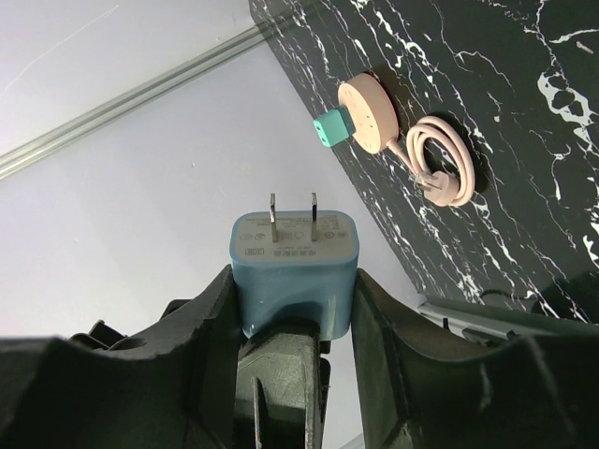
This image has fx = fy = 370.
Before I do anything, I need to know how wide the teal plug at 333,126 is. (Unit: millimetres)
48 millimetres
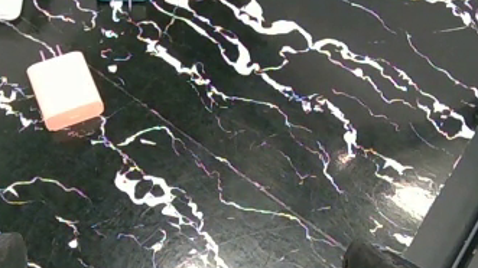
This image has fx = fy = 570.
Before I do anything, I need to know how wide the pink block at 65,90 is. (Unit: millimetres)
41 millimetres
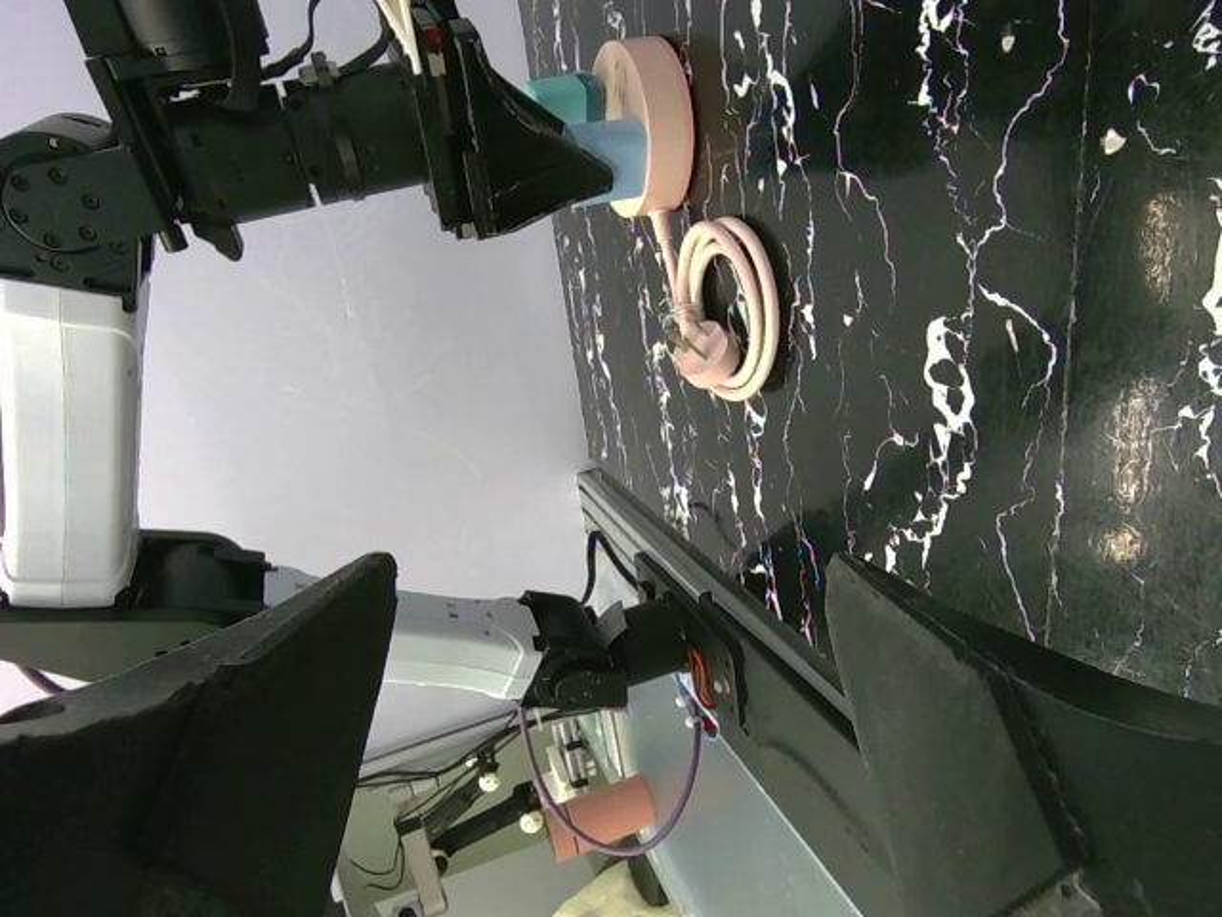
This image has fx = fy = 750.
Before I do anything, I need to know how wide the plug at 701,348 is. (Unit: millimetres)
35 millimetres
